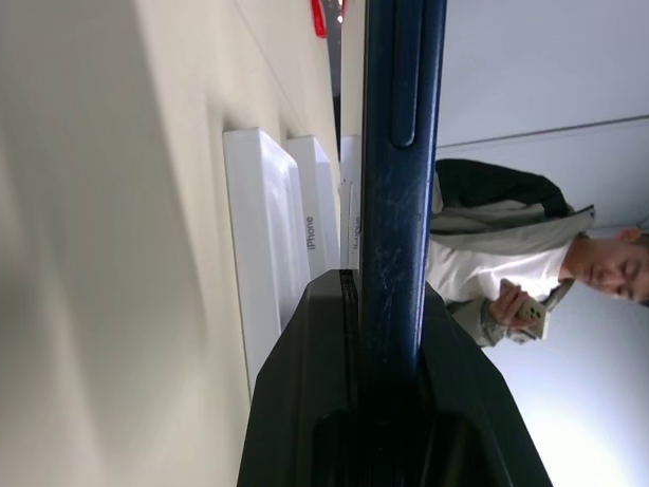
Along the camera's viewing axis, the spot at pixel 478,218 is 41.0 inches out.
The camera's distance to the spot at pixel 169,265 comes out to 6.0 inches.
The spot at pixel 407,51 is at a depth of 2.3 inches.
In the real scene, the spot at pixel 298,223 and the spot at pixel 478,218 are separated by 32.2 inches, point to point.
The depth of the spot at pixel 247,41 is 11.4 inches.
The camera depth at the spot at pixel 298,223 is 13.1 inches.
